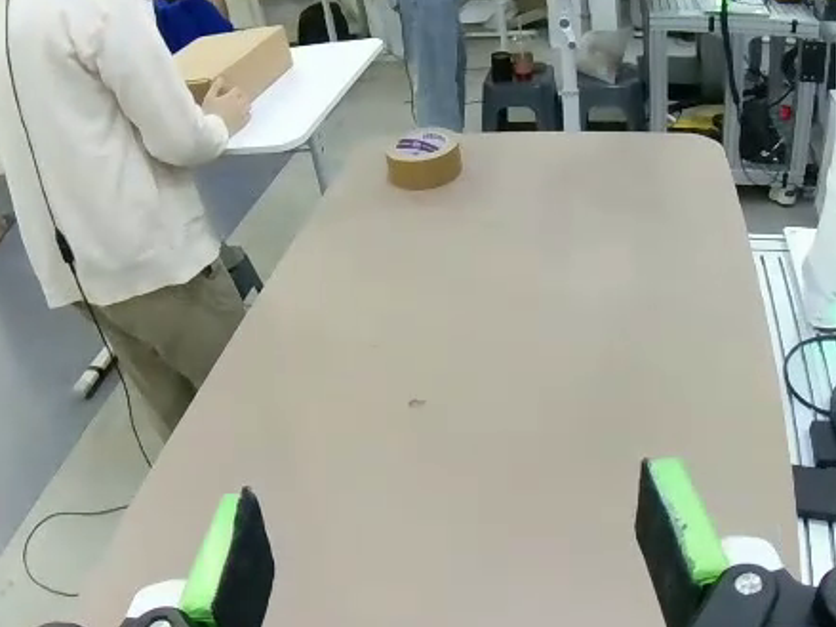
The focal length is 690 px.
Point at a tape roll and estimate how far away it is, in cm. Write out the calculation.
Location: (427, 157)
Edges: (387, 160), (459, 160)
Size in the image = 459 − 387 = 72 px
Actual size ≈ 10.4 cm
Depth = focal length × actual size ÷ size in the image = 690 × 10.4 ÷ 72 = 99.7 cm
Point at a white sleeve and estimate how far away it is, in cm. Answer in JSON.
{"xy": [181, 136], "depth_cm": 99.2}
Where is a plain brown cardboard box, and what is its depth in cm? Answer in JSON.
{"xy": [248, 56], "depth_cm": 141.6}
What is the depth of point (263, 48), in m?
1.454
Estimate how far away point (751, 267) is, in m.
0.729
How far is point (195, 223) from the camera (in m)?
1.115
